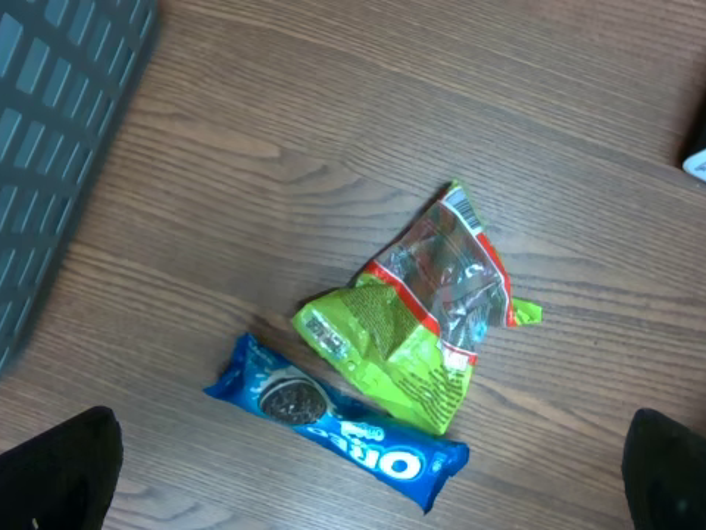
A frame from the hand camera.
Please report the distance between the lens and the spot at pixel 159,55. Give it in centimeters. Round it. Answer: 37 cm
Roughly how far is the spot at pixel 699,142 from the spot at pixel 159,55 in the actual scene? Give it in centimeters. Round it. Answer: 43 cm
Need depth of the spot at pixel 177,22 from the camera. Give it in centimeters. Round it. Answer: 37 cm
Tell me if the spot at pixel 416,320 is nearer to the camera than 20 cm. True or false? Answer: False
